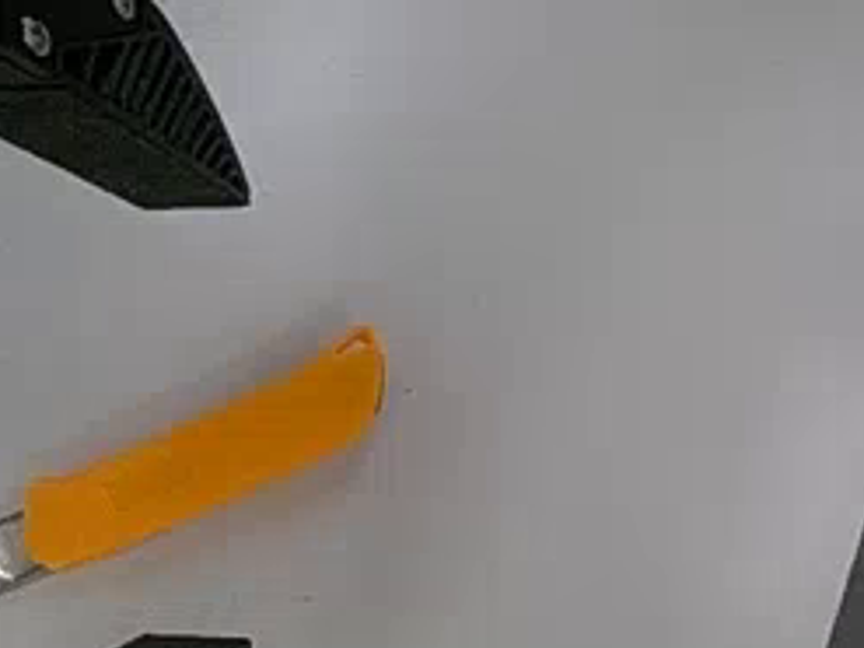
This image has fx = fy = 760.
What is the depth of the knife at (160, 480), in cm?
24.2
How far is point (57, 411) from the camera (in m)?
0.249
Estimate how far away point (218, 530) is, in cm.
25.9
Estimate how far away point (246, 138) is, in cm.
29.9
